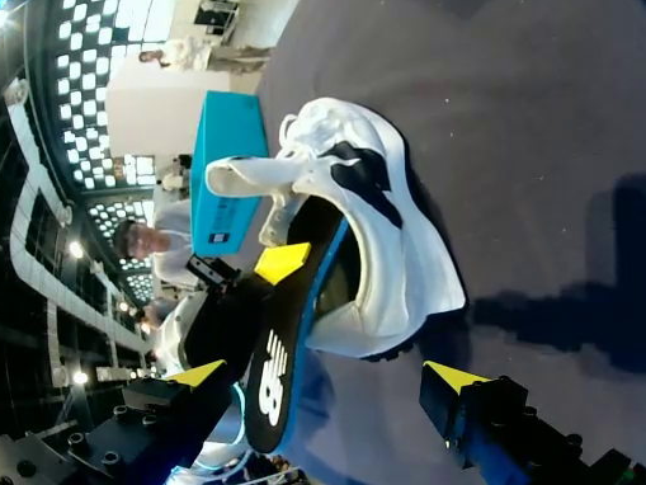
depth from camera for the point at [454, 235]
Reply in plain English.

The point at [454, 235] sits about 19.5 centimeters away.

which is deeper the point at [366, 377] or the point at [277, 259]
Reply in plain English.

Looks like the point at [366, 377].

Quick one: depth of the point at [132, 340]? Reply in plain English.

Approximately 560.0 centimeters.

The point at [295, 461] is how far from the point at [132, 340]? Reply in plain English.

~754.3 centimeters

What depth would a depth sensor at the camera report for the point at [295, 461]? Reply in plain English.

The point at [295, 461] sits about 51.1 centimeters away.

Depth of the point at [386, 453] from the viewer? Reply in plain English.

Roughly 24.8 centimeters from the viewpoint.

What's the straight distance from the point at [433, 165] over to the point at [277, 259]? Reply in plain English.

Around 15.1 centimeters, point to point.

Checking: how far is the point at [433, 165] from my camera right now? Reply in plain English.

About 20.9 centimeters from the camera.

